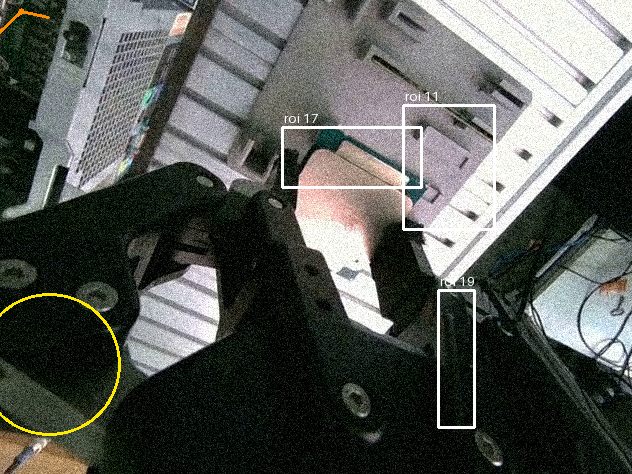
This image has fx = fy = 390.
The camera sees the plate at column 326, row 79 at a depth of 348 mm.
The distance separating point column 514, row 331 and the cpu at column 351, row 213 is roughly 65 mm.
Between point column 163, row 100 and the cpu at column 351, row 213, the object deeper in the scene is point column 163, row 100.
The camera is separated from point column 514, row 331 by 112 mm.
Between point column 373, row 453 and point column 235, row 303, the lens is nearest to point column 373, row 453.
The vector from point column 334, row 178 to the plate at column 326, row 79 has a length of 242 mm.
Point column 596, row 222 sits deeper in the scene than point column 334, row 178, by 963 mm.
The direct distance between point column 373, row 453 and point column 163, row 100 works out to 352 mm.
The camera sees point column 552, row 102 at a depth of 366 mm.
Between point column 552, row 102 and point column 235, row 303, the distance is 390 mm.
